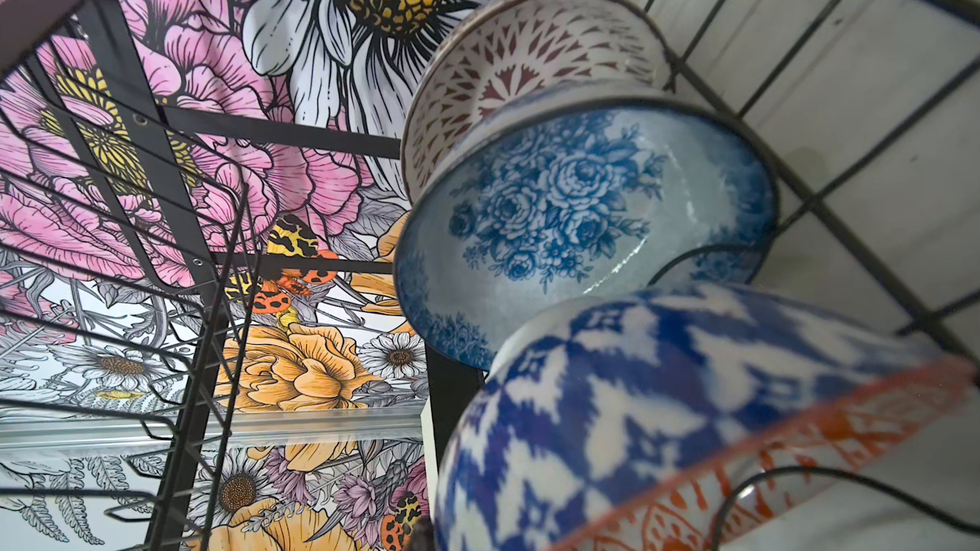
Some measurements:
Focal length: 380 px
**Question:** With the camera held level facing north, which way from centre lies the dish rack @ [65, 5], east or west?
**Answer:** west

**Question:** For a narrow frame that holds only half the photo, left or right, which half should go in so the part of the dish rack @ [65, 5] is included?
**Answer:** left

